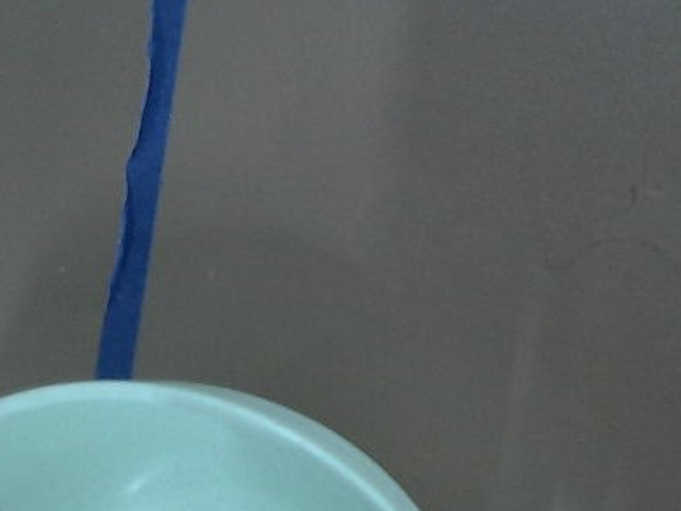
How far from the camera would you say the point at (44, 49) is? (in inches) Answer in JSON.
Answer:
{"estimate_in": 8.6}
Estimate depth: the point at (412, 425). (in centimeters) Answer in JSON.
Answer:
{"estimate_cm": 19.2}
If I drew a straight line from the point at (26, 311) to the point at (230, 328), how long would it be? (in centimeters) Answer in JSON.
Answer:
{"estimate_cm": 5.8}
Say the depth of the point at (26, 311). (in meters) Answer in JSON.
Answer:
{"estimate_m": 0.221}
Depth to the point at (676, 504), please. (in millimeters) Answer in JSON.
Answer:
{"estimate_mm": 175}
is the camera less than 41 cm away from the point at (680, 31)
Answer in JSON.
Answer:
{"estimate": true}
